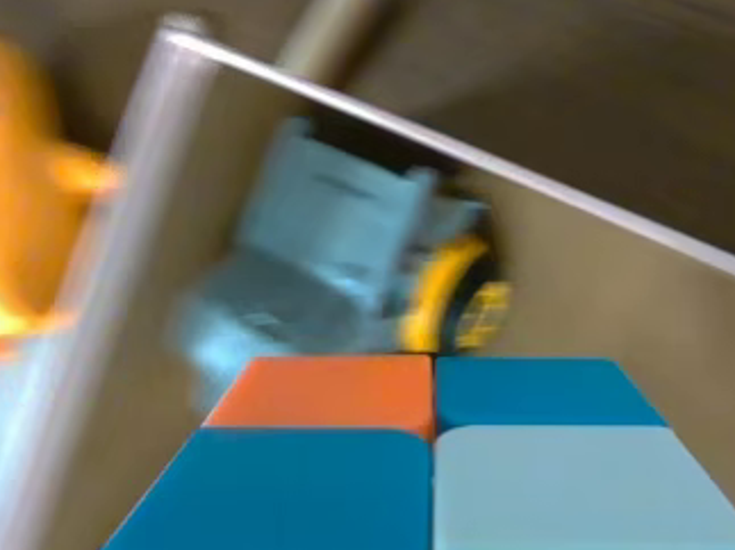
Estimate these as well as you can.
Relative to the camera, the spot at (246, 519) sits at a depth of 6.6 centimetres.
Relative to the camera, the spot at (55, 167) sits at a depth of 30.1 centimetres.
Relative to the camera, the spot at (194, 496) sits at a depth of 7.0 centimetres.
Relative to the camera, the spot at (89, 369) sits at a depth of 19.3 centimetres.
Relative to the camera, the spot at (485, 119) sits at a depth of 23.7 centimetres.
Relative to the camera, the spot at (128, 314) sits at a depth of 19.4 centimetres.
